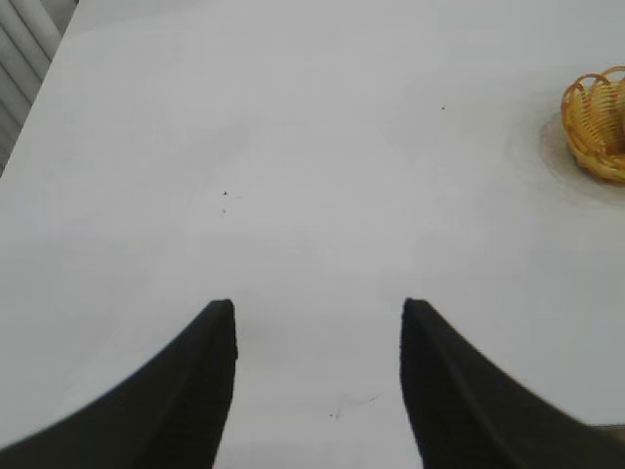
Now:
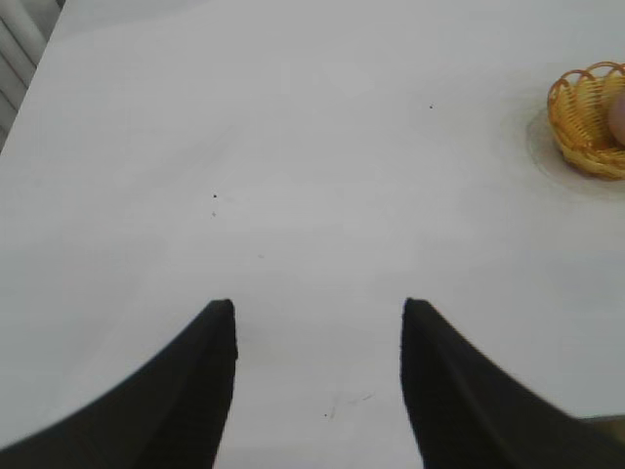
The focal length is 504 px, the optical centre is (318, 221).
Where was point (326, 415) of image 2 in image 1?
[329, 416]
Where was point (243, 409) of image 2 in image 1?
[246, 408]
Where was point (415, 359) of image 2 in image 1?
on the gripper
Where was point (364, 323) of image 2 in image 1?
[370, 325]
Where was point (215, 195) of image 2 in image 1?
[225, 193]
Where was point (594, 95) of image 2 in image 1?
[609, 99]
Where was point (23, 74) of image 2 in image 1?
[38, 67]
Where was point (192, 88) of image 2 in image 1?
[204, 85]
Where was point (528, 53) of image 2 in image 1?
[543, 56]
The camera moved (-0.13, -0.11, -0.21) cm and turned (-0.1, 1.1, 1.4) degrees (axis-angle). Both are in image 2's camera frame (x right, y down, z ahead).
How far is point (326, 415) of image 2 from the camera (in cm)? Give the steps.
Same point in image 1: (329, 416)
Lens distortion: small
With the camera's turn undone = (329, 416) rotated by (0.1, -1.1, -1.4) degrees = (324, 415)
Shift in x = 324 - 326 = -2 px, too small to triangulate
Depth ≈ 34.0 cm
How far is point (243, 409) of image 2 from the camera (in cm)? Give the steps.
Same point in image 1: (246, 408)
Lens distortion: small
With the camera's turn undone = (246, 408) rotated by (0.1, -1.1, -1.4) degrees = (241, 409)
Shift in x = 241 - 243 = -2 px, too small to triangulate
Depth ≈ 34.5 cm
